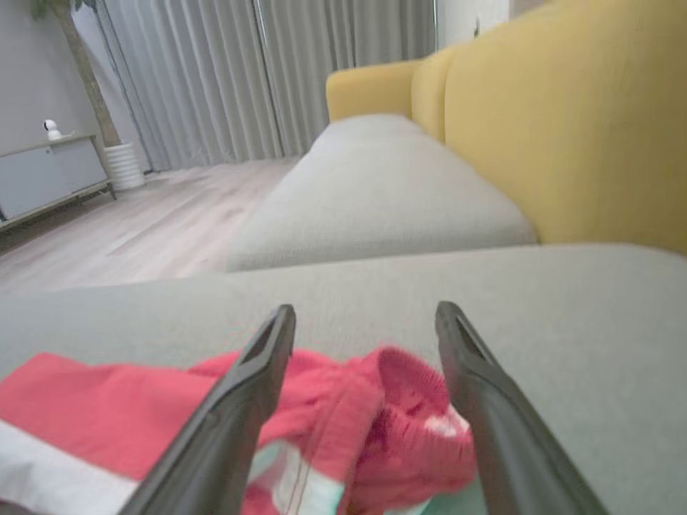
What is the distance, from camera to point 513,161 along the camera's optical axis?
0.71 m

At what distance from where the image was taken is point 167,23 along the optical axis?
3.30 metres

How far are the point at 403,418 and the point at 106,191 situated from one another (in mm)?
3604

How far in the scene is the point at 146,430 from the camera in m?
0.18

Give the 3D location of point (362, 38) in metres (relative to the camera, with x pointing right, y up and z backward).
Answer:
(0.172, 1.945, -3.257)

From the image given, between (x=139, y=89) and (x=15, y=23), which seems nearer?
(x=15, y=23)

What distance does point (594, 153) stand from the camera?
0.47m

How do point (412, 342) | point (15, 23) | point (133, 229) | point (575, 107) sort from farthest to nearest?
point (15, 23)
point (133, 229)
point (575, 107)
point (412, 342)

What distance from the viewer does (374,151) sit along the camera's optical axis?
110.2 centimetres

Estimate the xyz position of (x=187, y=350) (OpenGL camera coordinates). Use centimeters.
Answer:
(-12.7, -7.6, -28.7)

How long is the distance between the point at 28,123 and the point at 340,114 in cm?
218.0

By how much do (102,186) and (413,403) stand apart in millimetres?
3194

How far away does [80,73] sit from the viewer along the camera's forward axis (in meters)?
2.84

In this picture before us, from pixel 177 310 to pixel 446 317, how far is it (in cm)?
32.9

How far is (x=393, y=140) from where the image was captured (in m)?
1.29

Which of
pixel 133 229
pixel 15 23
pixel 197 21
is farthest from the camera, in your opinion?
pixel 197 21

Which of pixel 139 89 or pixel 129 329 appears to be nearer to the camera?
pixel 129 329

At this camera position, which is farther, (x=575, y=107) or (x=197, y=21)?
(x=197, y=21)

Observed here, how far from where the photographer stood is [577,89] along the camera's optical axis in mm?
487

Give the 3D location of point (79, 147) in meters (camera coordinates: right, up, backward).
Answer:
(-1.831, 0.759, -2.542)

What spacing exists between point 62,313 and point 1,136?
281.5 centimetres

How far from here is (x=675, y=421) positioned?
17.6 centimetres

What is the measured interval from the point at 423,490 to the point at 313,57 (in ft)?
12.29
